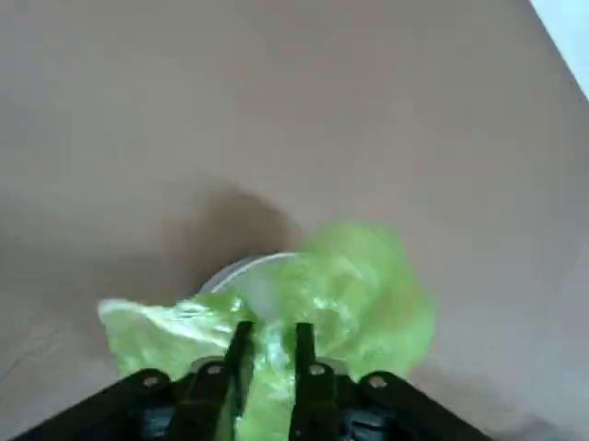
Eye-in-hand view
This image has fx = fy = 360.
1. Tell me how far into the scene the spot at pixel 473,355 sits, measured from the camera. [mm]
348 mm
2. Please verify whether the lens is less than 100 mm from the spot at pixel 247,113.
no
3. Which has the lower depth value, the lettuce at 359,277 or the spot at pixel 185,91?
the lettuce at 359,277
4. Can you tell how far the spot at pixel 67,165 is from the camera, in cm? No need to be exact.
18 cm
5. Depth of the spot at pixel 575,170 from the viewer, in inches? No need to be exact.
16 in
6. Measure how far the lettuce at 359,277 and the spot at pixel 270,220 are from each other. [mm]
85 mm
